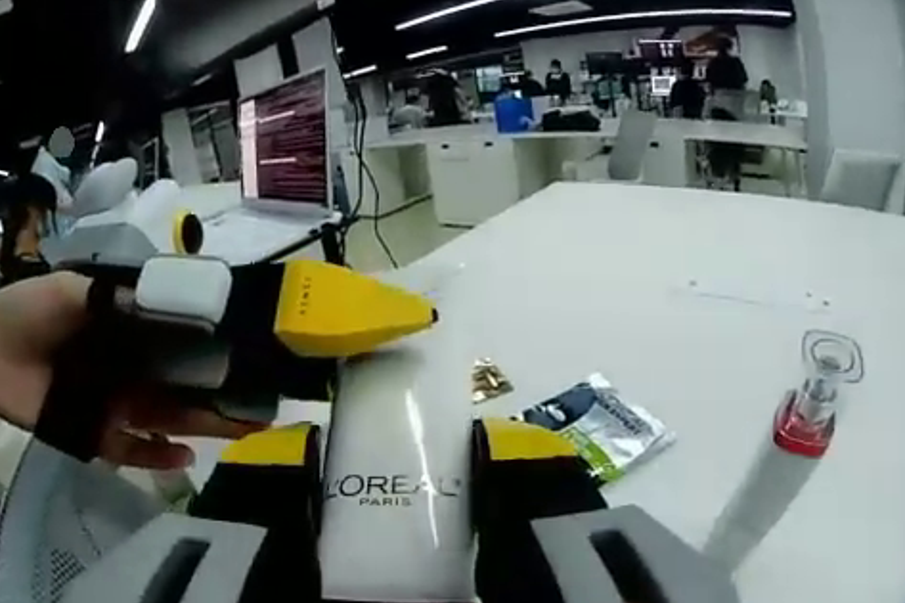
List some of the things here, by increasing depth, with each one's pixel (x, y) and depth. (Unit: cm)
1. silver green snack packet: [613, 435]; 28.7 cm
2. small gold packet: [488, 381]; 40.8 cm
3. laptop: [284, 136]; 70.6 cm
4. white office chair: [636, 129]; 188.5 cm

